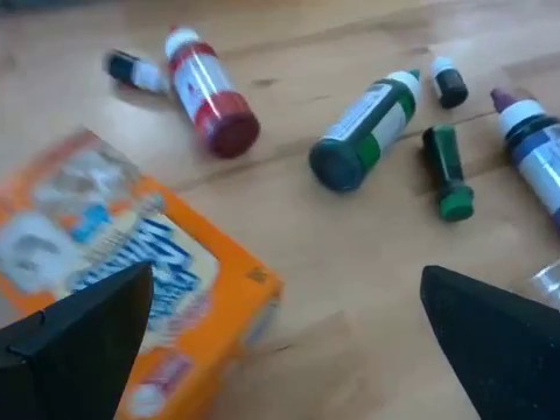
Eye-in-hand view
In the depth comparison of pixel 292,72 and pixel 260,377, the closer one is pixel 260,377.
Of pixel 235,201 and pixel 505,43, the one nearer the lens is pixel 235,201.
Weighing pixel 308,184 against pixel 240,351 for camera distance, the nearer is pixel 240,351.
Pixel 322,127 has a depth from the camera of 261 millimetres.
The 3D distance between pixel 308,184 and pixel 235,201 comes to 46 millimetres.
